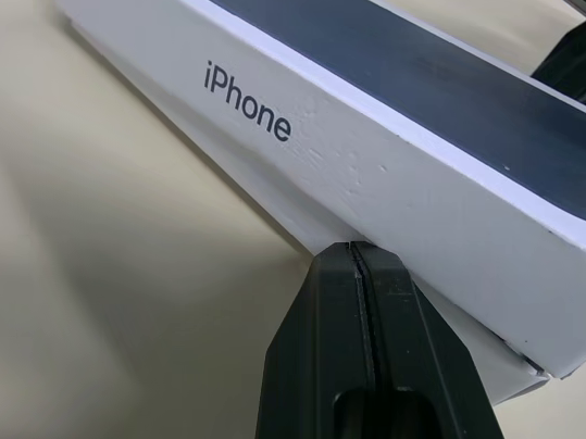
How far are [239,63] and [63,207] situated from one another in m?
0.057

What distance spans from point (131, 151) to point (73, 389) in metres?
0.067

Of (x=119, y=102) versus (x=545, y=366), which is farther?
(x=119, y=102)

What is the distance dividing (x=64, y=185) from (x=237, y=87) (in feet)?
0.173

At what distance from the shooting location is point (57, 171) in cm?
11.5

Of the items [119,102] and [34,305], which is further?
[119,102]

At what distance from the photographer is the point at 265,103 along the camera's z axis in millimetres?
97

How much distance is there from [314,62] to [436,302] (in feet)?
0.190

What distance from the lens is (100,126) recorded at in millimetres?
128

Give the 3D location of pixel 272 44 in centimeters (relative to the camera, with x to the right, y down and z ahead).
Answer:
(-0.4, -3.9, 9.6)

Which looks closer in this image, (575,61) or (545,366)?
(545,366)

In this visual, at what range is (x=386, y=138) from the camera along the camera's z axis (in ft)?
0.266

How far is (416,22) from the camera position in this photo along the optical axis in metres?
0.153

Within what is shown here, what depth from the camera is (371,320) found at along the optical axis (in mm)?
66

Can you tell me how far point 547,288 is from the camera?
0.231 feet

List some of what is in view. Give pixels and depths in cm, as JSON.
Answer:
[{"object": "white box", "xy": [484, 350], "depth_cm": 8.3}]

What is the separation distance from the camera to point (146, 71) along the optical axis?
4.88 inches

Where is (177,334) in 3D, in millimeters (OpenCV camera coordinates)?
(-25, 26, 95)
